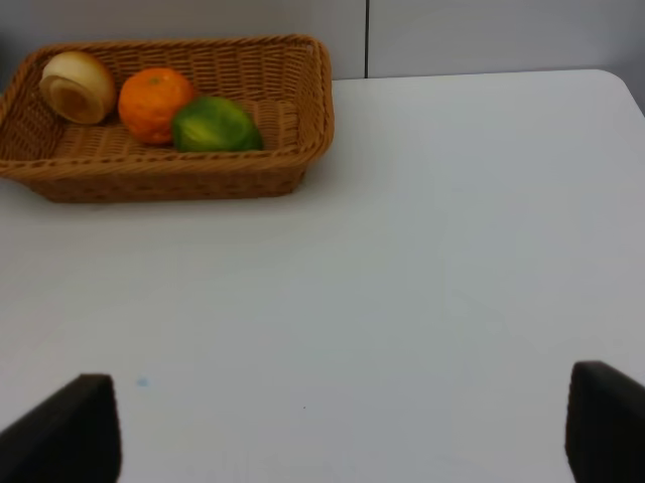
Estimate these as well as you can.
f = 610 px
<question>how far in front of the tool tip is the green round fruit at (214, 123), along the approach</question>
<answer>The axial distance from the jaws to the green round fruit at (214, 123) is 408 millimeters.</answer>
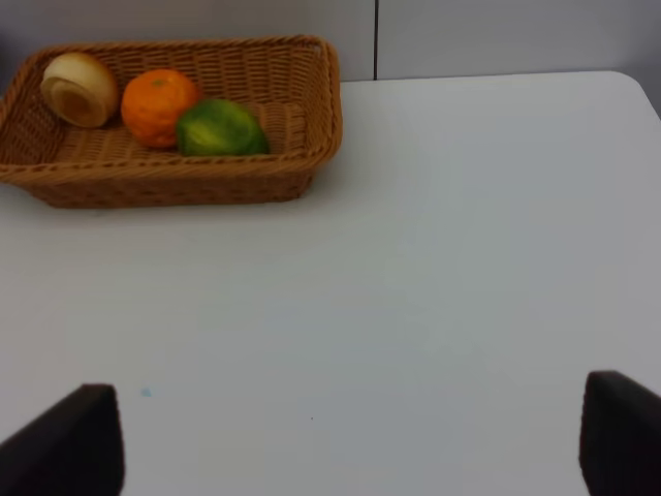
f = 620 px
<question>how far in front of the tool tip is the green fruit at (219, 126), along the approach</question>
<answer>The axial distance from the jaws to the green fruit at (219, 126) is 408 millimeters.</answer>
